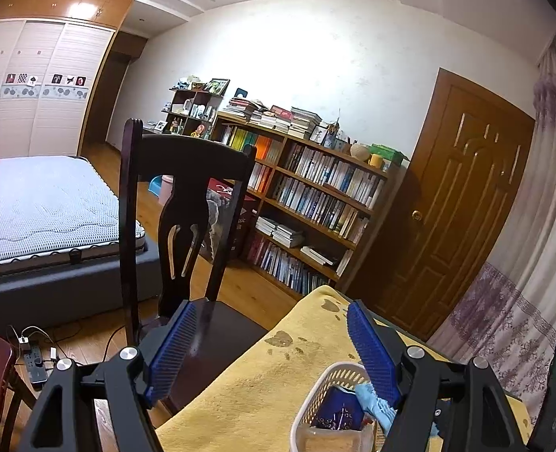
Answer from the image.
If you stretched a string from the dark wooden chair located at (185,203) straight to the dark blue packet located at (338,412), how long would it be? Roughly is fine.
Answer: about 0.6 meters
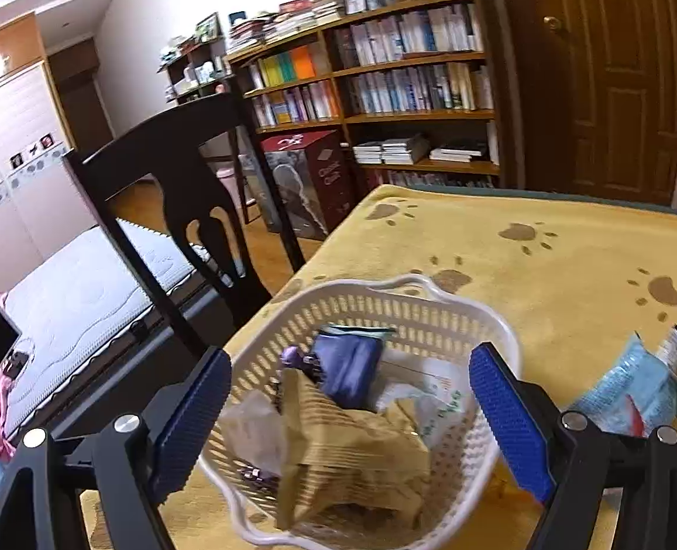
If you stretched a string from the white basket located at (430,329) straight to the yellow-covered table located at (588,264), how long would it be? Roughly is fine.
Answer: about 0.2 meters
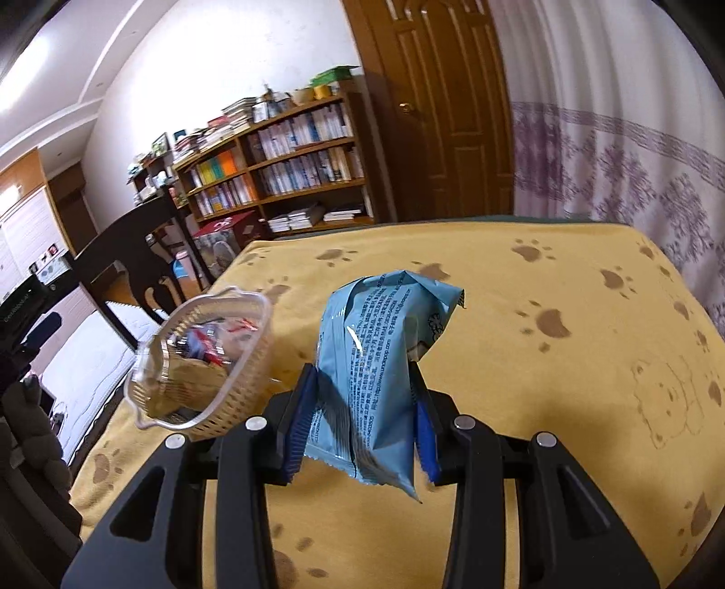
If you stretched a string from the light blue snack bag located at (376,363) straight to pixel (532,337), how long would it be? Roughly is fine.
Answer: about 0.2 meters
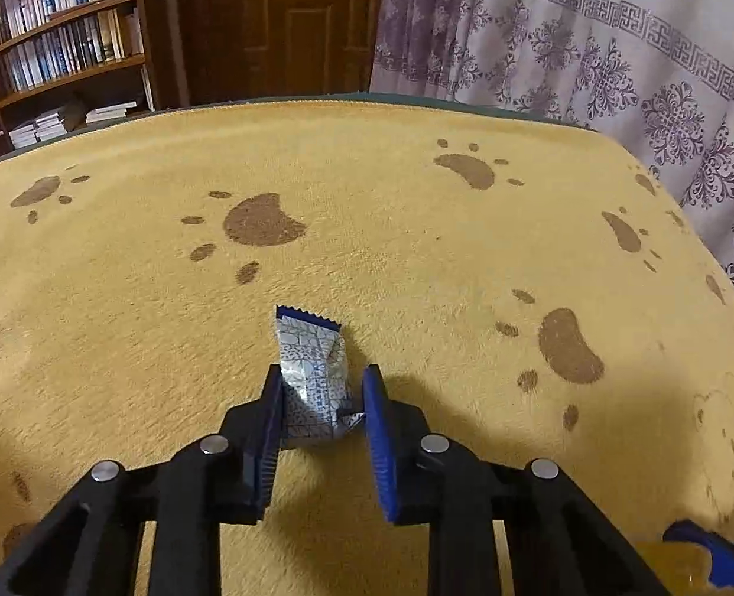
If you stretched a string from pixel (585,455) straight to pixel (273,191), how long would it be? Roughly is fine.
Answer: about 0.2 meters
